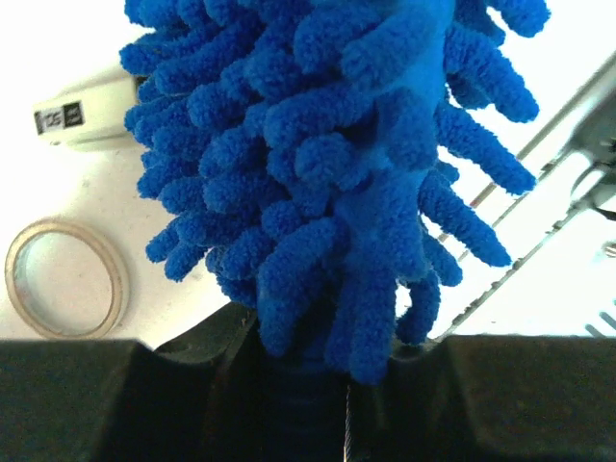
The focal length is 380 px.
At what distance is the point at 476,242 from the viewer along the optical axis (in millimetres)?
88

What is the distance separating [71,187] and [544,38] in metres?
0.316

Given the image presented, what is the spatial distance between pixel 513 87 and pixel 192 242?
76 mm

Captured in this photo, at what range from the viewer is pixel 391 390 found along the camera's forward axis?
0.182ft

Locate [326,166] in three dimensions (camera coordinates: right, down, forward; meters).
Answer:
(0.003, -0.012, 0.070)

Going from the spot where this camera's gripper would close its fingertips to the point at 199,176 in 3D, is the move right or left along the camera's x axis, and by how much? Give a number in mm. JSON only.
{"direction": "left", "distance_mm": 24}

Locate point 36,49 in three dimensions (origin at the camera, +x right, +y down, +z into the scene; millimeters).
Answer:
(-181, -121, 249)

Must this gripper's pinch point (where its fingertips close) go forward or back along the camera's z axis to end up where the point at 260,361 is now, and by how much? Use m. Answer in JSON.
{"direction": "back", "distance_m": 0.058}

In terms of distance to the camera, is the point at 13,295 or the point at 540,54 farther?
the point at 13,295

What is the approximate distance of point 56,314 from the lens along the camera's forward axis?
284 millimetres

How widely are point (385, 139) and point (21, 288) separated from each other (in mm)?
313

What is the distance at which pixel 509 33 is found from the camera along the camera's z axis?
0.215 metres

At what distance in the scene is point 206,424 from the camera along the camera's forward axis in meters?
0.057

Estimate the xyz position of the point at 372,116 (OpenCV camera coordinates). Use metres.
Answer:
(0.012, -0.022, 0.072)

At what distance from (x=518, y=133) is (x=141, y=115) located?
0.213m

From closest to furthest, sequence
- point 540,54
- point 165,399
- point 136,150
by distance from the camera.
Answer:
point 165,399 → point 540,54 → point 136,150

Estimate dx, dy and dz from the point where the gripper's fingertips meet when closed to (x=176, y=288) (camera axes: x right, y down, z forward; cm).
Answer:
(-9.2, 2.3, 11.9)

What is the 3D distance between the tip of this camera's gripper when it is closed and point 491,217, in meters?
0.146

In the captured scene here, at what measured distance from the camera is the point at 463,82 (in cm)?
8.2

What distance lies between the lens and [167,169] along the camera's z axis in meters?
0.092

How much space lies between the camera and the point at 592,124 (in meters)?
0.217

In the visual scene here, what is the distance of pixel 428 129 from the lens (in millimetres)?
69

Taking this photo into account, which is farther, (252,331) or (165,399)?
(252,331)

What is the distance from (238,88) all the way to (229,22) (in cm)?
1.5

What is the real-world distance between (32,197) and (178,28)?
244 mm

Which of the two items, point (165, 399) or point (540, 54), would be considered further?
point (540, 54)

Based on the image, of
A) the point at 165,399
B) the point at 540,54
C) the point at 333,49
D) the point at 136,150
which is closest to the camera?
the point at 165,399
